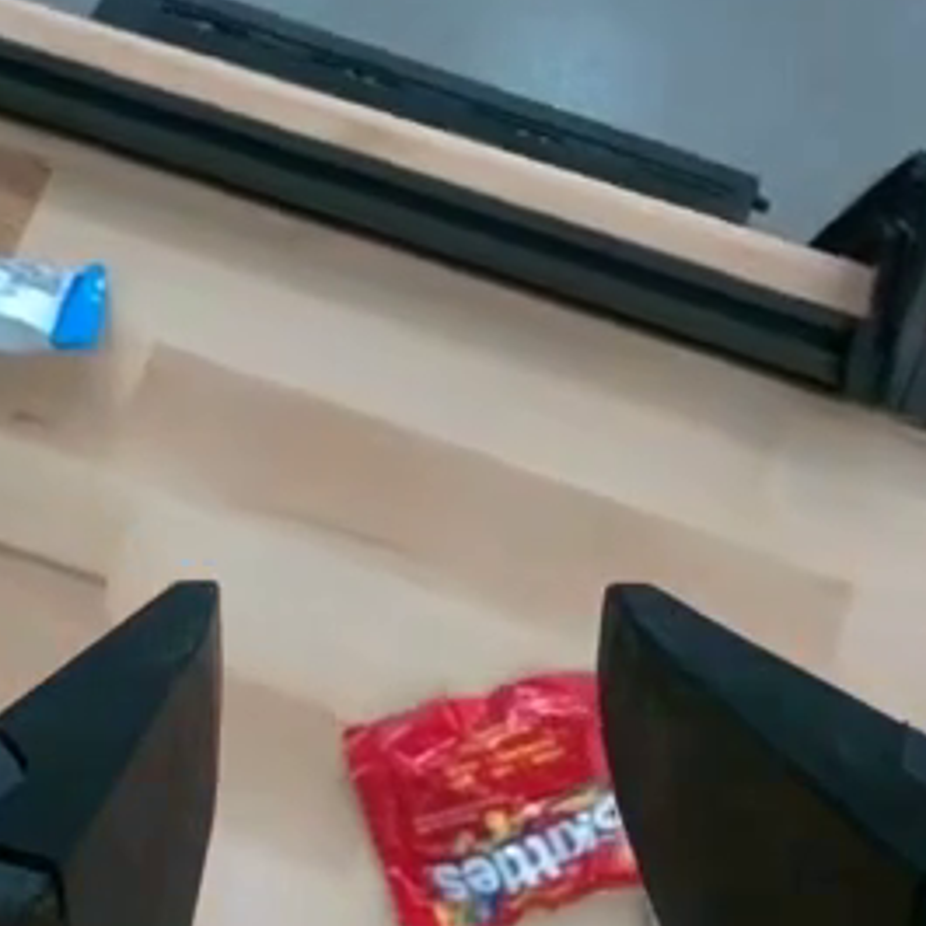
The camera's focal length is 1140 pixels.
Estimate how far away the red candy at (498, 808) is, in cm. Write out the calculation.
Actual size ≈ 6.0 cm
Opposite edges: (462, 697), (531, 910)
Size in pixels = √((531 − 462)² + (910 − 697)²) = 224 px
Distance = focal length × actual size ÷ size in pixels = 1140 × 6.0 ÷ 224 = 30.5 cm
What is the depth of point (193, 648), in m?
0.090
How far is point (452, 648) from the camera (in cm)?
33.5
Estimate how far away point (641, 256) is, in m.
0.337
